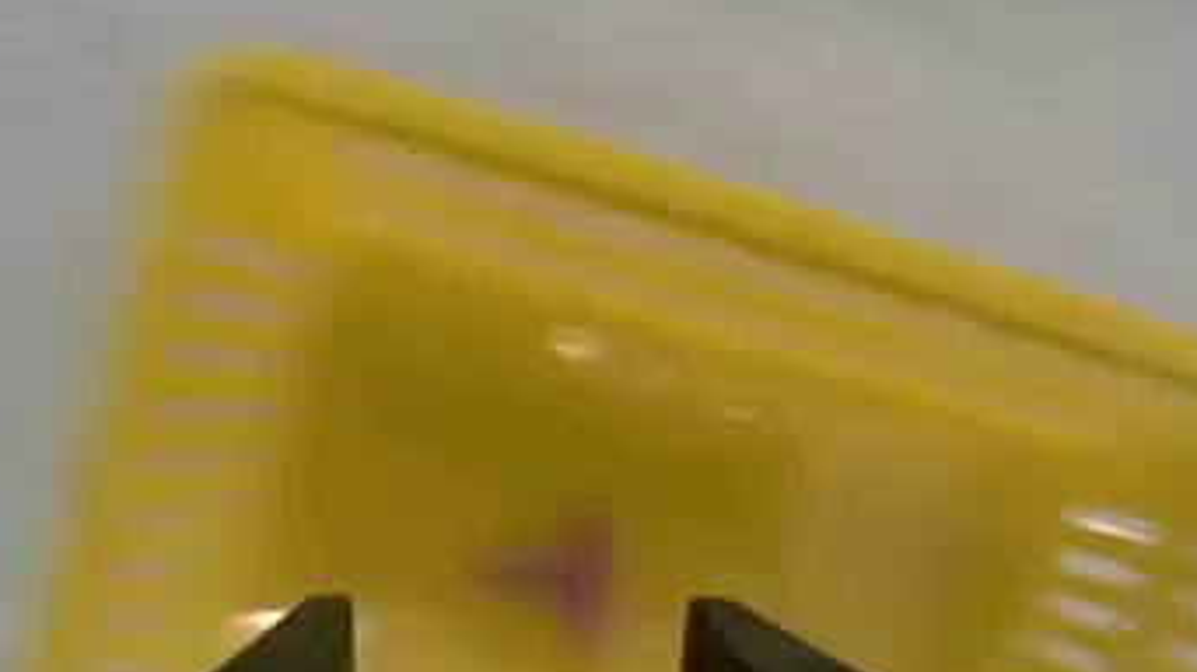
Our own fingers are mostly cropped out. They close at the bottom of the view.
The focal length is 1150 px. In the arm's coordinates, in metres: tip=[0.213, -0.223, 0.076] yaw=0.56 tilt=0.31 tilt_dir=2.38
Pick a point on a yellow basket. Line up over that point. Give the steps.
Yellow basket: at (540, 386)
Going straight down, the gripper lands at: (542, 559)
Offset right in the picture ≈ 0.000 m
Offset up in the picture ≈ 0.027 m
Picture right, in the arm's axes = (cos(yaw), sin(yaw)) = (cos(0.56), sin(0.56)) = (0.847, 0.531)
Picture up, in the arm's axes = (-sin(yaw), cos(yaw)) = (-0.531, 0.847)
Move = offset right × picture right + offset up × picture up = 0.000 × (0.847, 0.531) + 0.027 × (-0.531, 0.847) = (-0.014, 0.023) m
Target = tip + move = (0.213, -0.223) + (-0.014, 0.023) = (0.199, -0.200) m
Length of the move = √((-0.014)² + 0.023²) = 0.027 m
Lined up before the move (within 0.02 m)? 0.027 ≥ 0.02, so no
